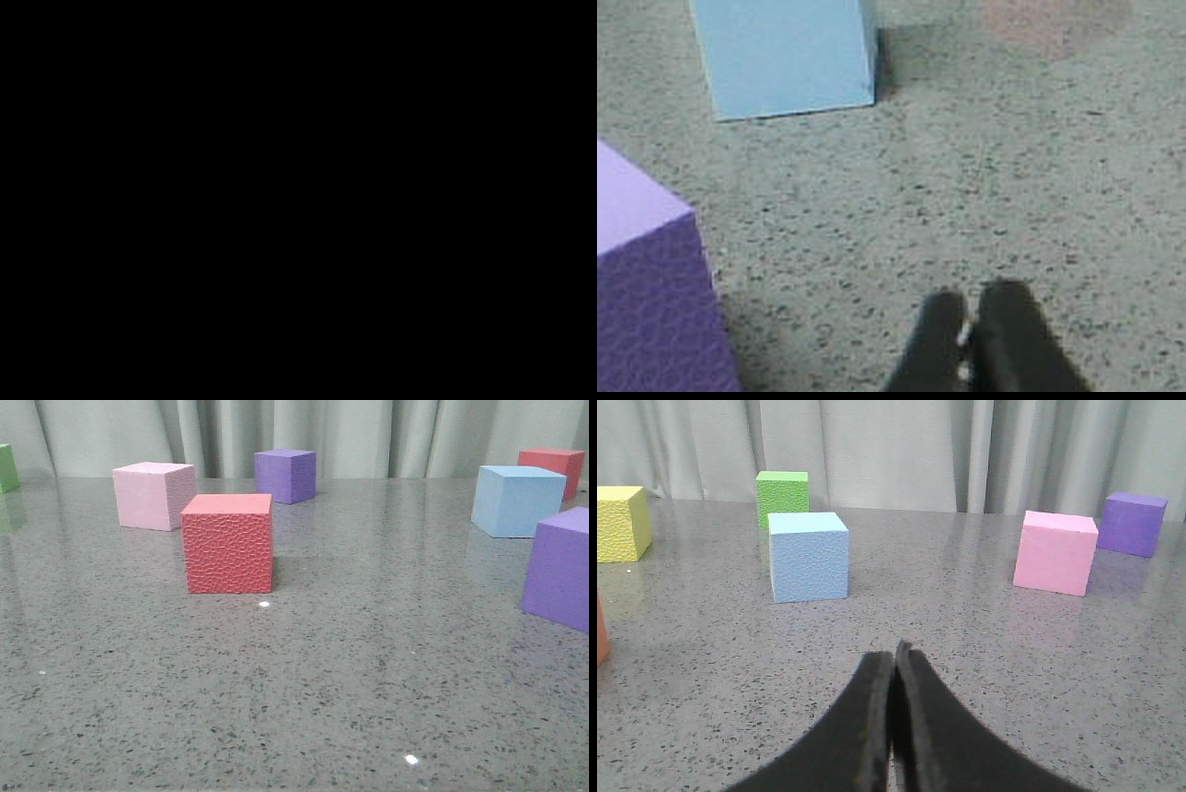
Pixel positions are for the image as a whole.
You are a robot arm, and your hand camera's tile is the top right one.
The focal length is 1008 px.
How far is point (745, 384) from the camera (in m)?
0.246
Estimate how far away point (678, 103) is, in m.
0.403
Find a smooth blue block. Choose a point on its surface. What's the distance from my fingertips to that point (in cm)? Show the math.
Where the fingertips would meet: at (994, 364), depth ≈ 11.7 cm
Smooth blue block: at (785, 11), depth ≈ 36.3 cm
Forward = object depth - fingertip depth = 36.3 - 11.7 = 24.6 cm
Right of the fingertips ≈ -6.9 cm
Down from the fingertips ≈ -5.9 cm
Straight-line distance = √(forward² + right² + down²) = √(24.6² + (-6.9)² + (-5.9)²) = 26.2 cm
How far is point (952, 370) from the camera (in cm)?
9.2
